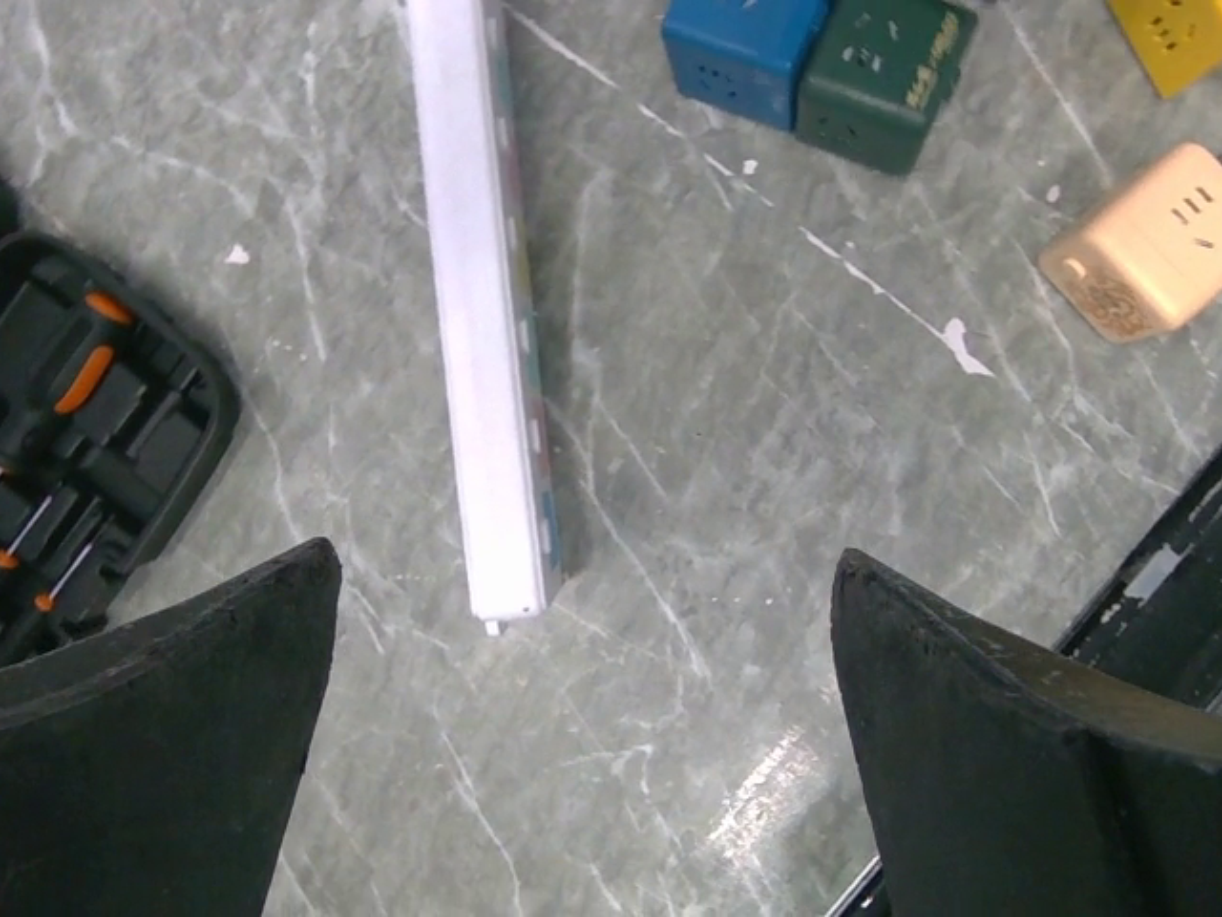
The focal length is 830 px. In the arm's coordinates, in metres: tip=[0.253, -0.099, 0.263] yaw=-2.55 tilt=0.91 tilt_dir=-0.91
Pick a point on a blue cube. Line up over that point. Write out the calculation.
Blue cube: at (736, 39)
Where the gripper would land: (650, 511)
Offset right in the image ≈ 0.036 m
Offset up in the image ≈ 0.197 m
Image right, in the arm's axes = (cos(yaw), sin(yaw)) = (cos(-2.55), sin(-2.55)) = (-0.830, -0.558)
Image up, in the arm's axes = (-sin(yaw), cos(yaw)) = (0.558, -0.830)
Move = offset right × image right + offset up × image up = 0.036 × (-0.830, -0.558) + 0.197 × (0.558, -0.830) = (0.080, -0.184) m
Target = tip + move = (0.253, -0.099) + (0.080, -0.184) = (0.333, -0.283) m
Length of the move = √(0.080² + (-0.184)²) = 0.201 m
Already lined up (within 0.02 m)? 0.201 ≥ 0.02, so no
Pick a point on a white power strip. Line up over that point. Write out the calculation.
White power strip: at (470, 314)
Where the gripper would land: (650, 511)
Offset right in the image ≈ -0.069 m
Offset up in the image ≈ 0.080 m
Image right, in the arm's axes = (cos(yaw), sin(yaw)) = (cos(-2.55), sin(-2.55)) = (-0.830, -0.558)
Image up, in the arm's axes = (-sin(yaw), cos(yaw)) = (0.558, -0.830)
Move = offset right × image right + offset up × image up = -0.069 × (-0.830, -0.558) + 0.080 × (0.558, -0.830) = (0.102, -0.028) m
Target = tip + move = (0.253, -0.099) + (0.102, -0.028) = (0.355, -0.127) m
Length of the move = √(0.102² + (-0.028)²) = 0.106 m
Already lined up (within 0.02 m)? 0.106 ≥ 0.02, so no
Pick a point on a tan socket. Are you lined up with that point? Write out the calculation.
Tan socket: at (1175, 237)
Where the gripper would land: (650, 511)
Offset right in the image ≈ 0.211 m
Offset up in the image ≈ 0.116 m
Image right, in the arm's axes = (cos(yaw), sin(yaw)) = (cos(-2.55), sin(-2.55)) = (-0.830, -0.558)
Image up, in the arm's axes = (-sin(yaw), cos(yaw)) = (0.558, -0.830)
Move = offset right × image right + offset up × image up = 0.211 × (-0.830, -0.558) + 0.116 × (0.558, -0.830) = (-0.110, -0.214) m
Target = tip + move = (0.253, -0.099) + (-0.110, -0.214) = (0.143, -0.313) m
Length of the move = √((-0.110)² + (-0.214)²) = 0.241 m
Lined up (within 0.02 m)? 0.241 ≥ 0.02, so no
